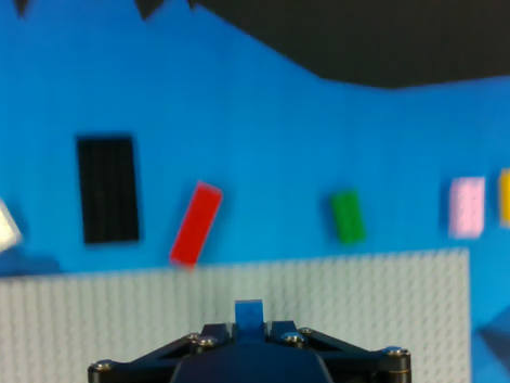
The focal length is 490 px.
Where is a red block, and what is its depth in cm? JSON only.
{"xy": [205, 202], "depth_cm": 29.0}
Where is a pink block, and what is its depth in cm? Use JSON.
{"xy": [468, 190], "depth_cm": 30.4}
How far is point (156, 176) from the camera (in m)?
0.295
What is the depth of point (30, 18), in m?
0.284
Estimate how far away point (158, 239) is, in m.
0.296
